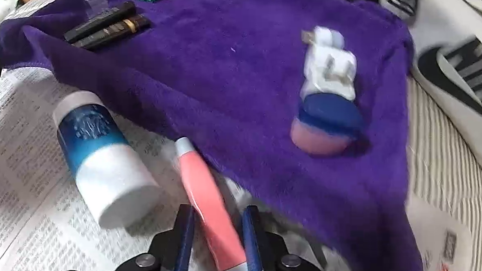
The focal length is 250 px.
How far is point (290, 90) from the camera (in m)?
0.171
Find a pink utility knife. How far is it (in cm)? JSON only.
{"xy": [223, 240], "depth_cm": 11.1}
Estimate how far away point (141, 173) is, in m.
0.109
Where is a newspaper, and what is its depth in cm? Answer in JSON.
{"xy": [25, 225], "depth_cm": 11.5}
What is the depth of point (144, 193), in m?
0.108
